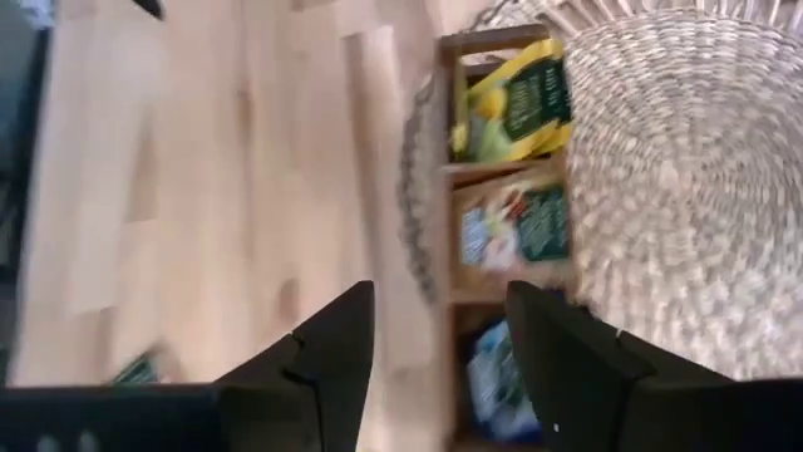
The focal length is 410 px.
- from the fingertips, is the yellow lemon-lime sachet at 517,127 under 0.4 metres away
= Yes.
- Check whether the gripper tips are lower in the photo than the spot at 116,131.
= Yes.
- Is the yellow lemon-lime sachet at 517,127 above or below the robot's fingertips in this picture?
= Above.
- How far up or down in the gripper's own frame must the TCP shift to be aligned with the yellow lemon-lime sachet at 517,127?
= Up: 0.026 metres.
